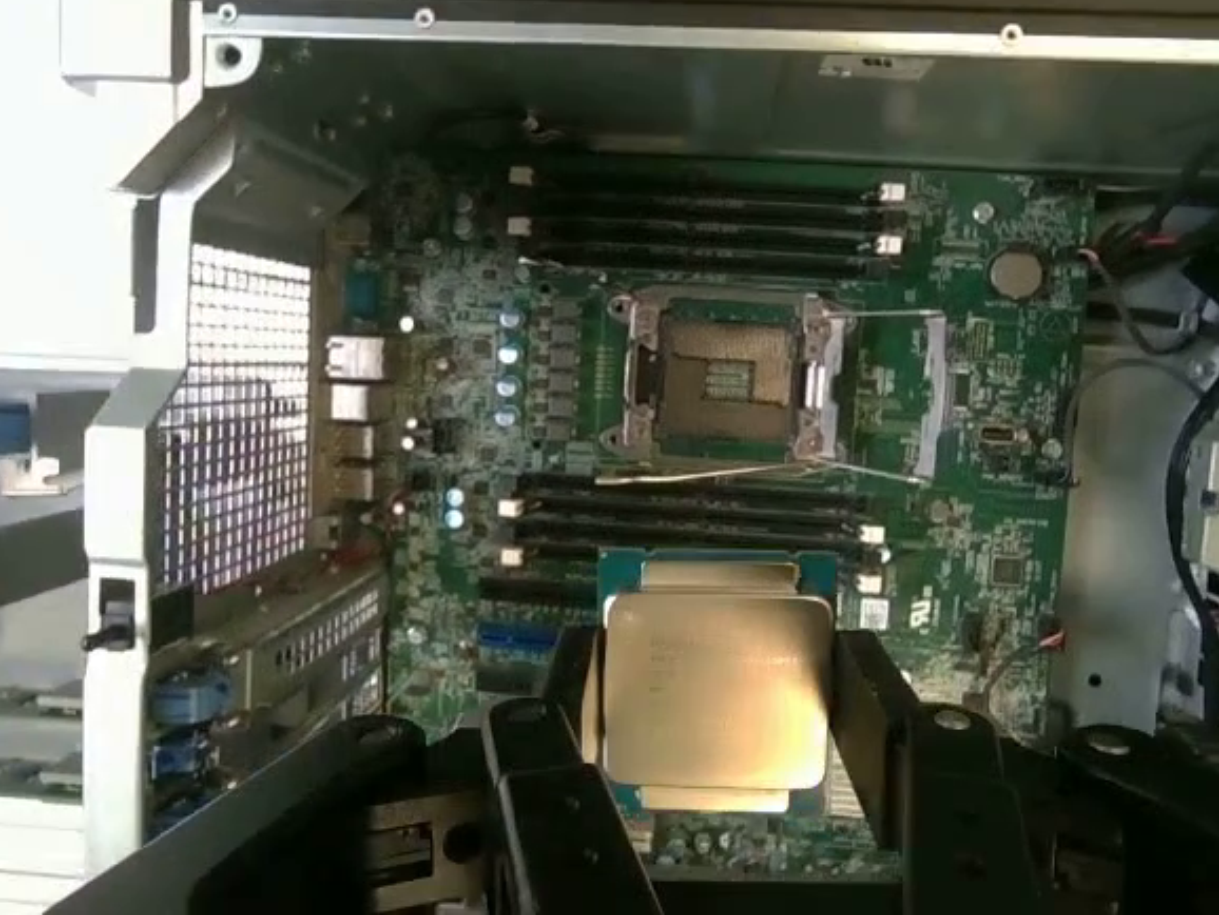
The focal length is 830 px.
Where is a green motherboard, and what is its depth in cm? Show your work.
Location: (825, 346)
Edges: (403, 444), (1061, 444)
Span in the image = 1061 − 403 = 658 px
Physical span ≈ 27.5 cm
Depth = focal length × physical span ÷ span in the image = 830 × 27.5 ÷ 658 = 34.7 cm
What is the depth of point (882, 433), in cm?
34.7
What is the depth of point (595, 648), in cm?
13.4
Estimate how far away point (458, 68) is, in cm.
26.2
